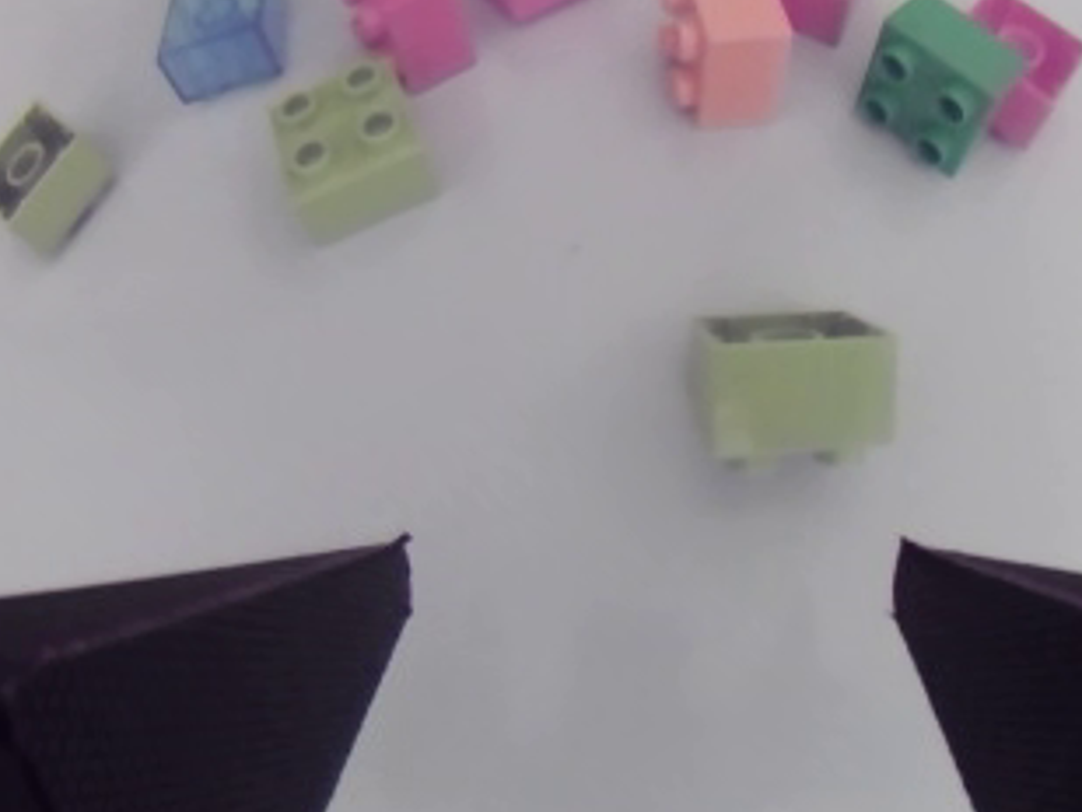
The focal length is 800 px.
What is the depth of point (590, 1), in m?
0.201
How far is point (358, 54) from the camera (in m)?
0.193
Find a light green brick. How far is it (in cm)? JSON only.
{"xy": [796, 383], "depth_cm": 12.6}
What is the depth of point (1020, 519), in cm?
15.2
